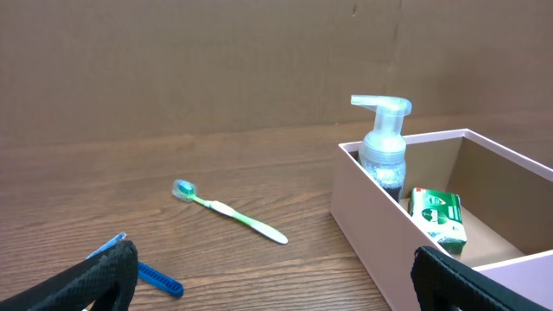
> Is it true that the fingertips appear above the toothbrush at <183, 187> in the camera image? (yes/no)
No
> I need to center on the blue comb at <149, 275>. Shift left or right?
left
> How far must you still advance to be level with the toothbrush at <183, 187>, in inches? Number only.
10.3
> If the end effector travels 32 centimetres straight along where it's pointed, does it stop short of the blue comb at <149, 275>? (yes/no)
No
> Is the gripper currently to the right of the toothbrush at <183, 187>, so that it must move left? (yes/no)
Yes
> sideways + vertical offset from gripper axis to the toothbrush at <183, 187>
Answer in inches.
left 5.2 / down 5.5
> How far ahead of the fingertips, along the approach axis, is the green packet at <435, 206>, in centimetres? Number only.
21.1
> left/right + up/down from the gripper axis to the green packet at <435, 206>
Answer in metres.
right 0.194 / down 0.134
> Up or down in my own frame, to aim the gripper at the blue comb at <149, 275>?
down
